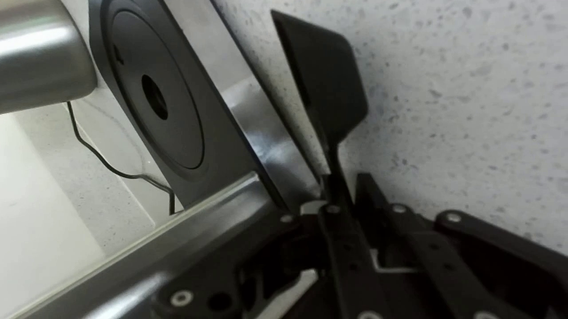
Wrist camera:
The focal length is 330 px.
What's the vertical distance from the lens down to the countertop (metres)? 0.122
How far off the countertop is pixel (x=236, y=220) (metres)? 0.060
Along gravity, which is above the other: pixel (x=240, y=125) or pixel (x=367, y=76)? pixel (x=240, y=125)
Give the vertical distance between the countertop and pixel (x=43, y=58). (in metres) 0.050
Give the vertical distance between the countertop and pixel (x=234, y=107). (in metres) 0.030
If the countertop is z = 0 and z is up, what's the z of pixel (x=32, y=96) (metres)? 0.080
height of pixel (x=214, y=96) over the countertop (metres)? 0.035
